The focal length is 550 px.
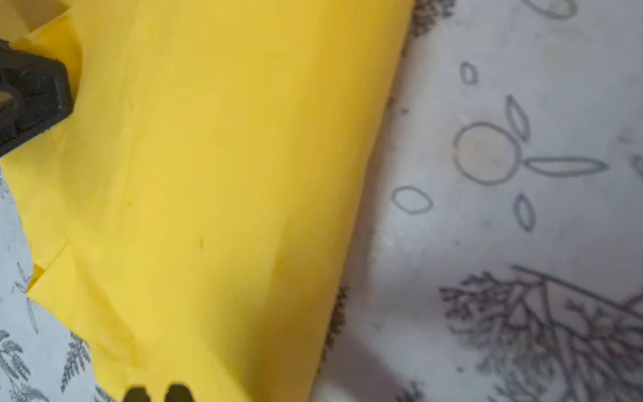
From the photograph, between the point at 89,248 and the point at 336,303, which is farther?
the point at 89,248

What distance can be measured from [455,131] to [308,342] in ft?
0.148

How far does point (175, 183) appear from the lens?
0.117 metres

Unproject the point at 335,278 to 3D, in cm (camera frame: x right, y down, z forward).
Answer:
(0.1, 1.3, 10.8)

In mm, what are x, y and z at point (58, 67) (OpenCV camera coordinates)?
(-67, -32, 129)

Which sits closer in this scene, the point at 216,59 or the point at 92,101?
the point at 216,59

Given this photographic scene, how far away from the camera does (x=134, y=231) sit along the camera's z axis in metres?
0.126

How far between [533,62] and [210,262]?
6.7cm

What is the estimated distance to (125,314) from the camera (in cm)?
13.4

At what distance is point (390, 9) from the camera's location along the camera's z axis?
3.61 inches

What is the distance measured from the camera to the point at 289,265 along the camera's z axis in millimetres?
108

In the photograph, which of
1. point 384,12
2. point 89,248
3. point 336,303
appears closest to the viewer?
point 384,12

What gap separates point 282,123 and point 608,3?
4.9 cm

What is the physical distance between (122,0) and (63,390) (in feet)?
0.387

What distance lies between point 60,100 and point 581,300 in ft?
0.378

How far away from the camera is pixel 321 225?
104 mm

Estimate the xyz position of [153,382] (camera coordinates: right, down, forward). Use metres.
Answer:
(-0.040, 0.041, 0.132)

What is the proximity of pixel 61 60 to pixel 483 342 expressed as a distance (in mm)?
110

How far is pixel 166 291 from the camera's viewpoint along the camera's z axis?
0.123m

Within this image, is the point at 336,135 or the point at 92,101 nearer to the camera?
the point at 336,135

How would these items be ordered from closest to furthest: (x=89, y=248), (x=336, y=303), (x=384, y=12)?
(x=384, y=12)
(x=336, y=303)
(x=89, y=248)

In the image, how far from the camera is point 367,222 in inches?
4.17

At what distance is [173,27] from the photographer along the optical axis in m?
0.110
